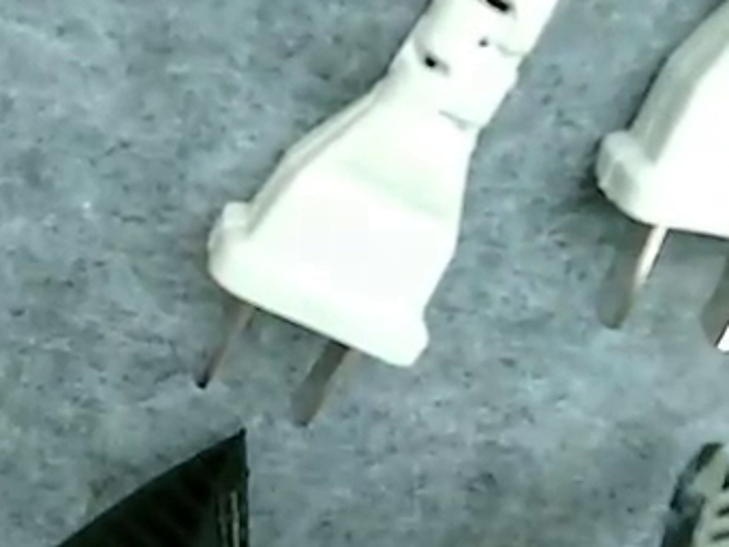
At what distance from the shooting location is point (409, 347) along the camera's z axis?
0.321ft

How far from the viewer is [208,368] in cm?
10.9

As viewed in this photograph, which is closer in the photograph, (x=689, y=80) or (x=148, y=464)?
(x=689, y=80)

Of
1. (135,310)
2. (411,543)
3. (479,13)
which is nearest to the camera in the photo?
(479,13)

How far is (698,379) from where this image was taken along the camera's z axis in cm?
12.1

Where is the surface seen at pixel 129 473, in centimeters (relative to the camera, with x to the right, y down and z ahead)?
(-3.1, 2.7, 12.5)

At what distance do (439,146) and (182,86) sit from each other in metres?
0.026

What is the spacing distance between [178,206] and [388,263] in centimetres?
2.4

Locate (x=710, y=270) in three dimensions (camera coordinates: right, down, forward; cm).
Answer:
(3.9, 0.0, 11.2)

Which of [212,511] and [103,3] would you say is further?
[212,511]

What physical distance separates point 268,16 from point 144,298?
0.118 feet

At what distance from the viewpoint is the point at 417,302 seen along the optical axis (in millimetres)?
97

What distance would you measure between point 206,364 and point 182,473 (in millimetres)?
13

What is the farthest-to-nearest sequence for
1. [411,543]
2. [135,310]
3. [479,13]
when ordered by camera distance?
1. [411,543]
2. [135,310]
3. [479,13]

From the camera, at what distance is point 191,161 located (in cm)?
10.0

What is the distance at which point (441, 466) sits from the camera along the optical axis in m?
0.127

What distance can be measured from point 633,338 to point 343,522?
46mm

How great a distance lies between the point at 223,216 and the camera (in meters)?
0.099

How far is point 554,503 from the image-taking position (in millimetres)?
133

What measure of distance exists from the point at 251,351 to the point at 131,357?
1.5cm

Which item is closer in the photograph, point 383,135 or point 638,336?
point 383,135

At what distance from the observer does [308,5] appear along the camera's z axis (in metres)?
0.091

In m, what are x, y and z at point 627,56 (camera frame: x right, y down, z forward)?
(0.025, -0.021, 0.097)
